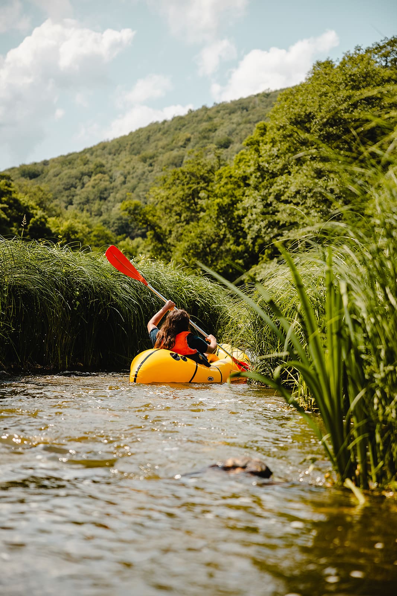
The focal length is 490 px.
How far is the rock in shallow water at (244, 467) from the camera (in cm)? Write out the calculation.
Edges: (211, 465), (271, 475)
Actual size ≈ 35.1 cm
Size in the image = √((271 - 211)² + (475 - 465)²) = 61 px
Distance from the camera = focal length × actual size / size in the image = 490 × 35.1 / 61 = 282.0 cm
